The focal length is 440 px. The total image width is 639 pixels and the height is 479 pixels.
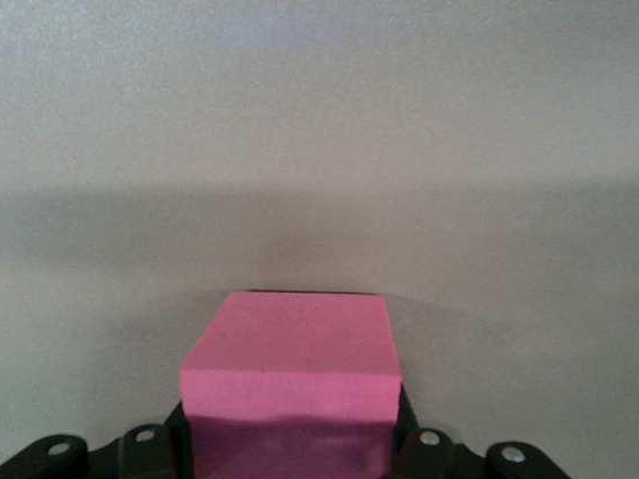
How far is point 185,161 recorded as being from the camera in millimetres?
163

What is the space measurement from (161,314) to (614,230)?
17.9 cm

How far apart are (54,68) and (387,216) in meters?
0.13

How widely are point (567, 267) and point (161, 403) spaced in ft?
0.58

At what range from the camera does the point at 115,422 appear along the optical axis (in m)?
0.20

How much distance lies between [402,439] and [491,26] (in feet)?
0.43

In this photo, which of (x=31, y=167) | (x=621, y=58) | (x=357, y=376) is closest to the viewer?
(x=357, y=376)

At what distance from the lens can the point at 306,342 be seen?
0.13 m

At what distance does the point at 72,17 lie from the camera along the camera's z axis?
0.15 m

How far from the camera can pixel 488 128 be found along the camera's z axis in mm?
152

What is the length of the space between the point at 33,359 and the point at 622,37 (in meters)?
0.26

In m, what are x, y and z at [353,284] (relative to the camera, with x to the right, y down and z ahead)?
(0.013, 0.017, 0.171)

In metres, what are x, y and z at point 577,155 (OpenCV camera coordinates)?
(0.091, -0.030, 0.153)

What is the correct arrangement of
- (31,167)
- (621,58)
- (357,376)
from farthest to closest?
1. (31,167)
2. (621,58)
3. (357,376)

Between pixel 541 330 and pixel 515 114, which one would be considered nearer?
pixel 515 114

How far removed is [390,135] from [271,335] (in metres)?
0.08

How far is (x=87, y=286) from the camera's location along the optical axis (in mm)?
182

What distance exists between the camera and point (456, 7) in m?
0.14

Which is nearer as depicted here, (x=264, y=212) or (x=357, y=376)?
(x=357, y=376)

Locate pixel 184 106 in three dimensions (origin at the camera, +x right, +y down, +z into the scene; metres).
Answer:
(-0.048, -0.047, 0.157)

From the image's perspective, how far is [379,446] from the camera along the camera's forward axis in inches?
4.59

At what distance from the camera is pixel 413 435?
0.12 m

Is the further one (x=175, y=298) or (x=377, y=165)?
(x=175, y=298)
